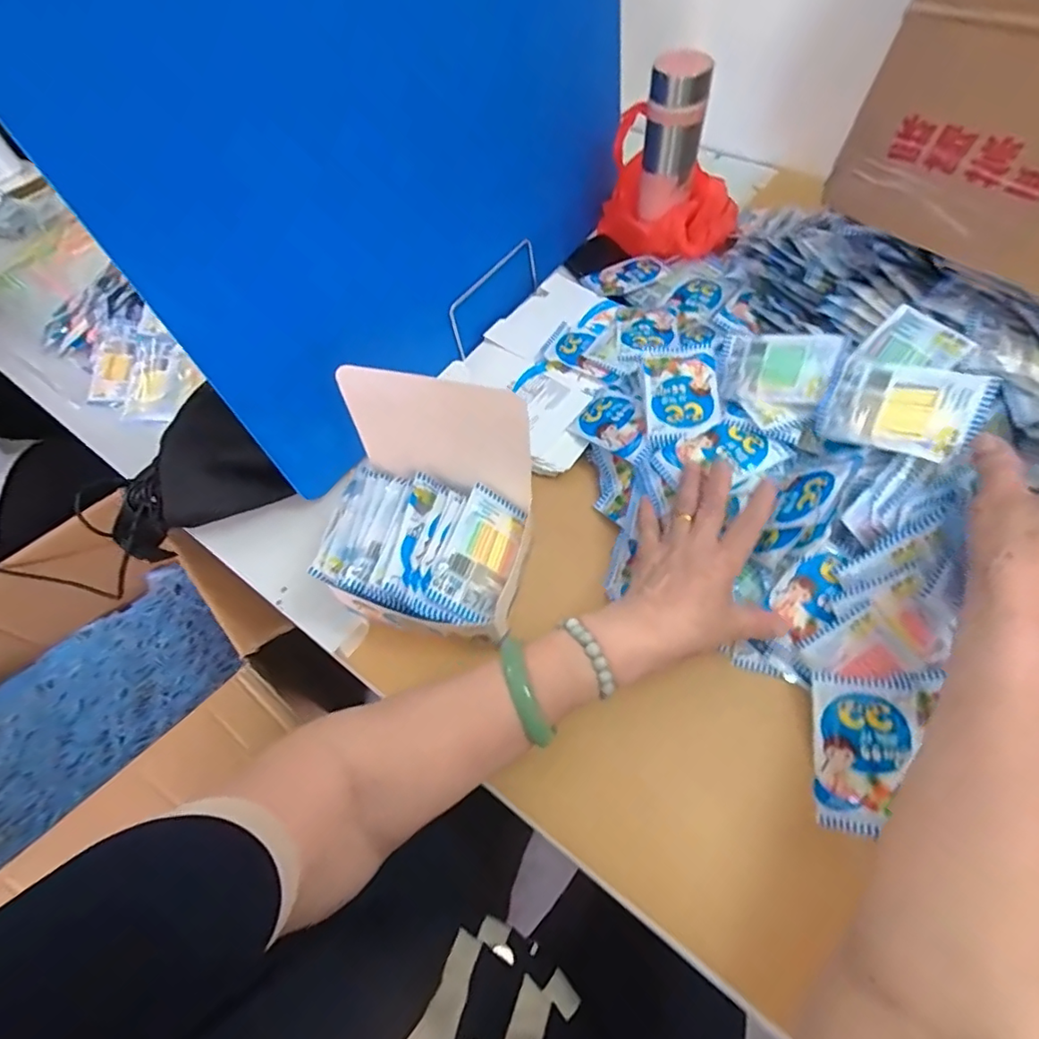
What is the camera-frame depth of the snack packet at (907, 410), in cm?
41.1
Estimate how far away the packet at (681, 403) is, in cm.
50.6
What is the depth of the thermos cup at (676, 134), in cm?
61.8
